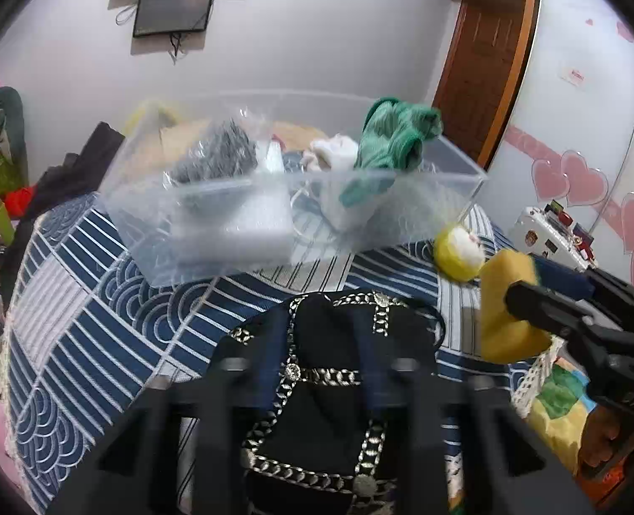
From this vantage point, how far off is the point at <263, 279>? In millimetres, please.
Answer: 162
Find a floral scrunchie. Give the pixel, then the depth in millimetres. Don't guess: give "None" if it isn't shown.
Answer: None
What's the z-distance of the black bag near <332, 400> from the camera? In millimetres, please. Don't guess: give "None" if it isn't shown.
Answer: 84
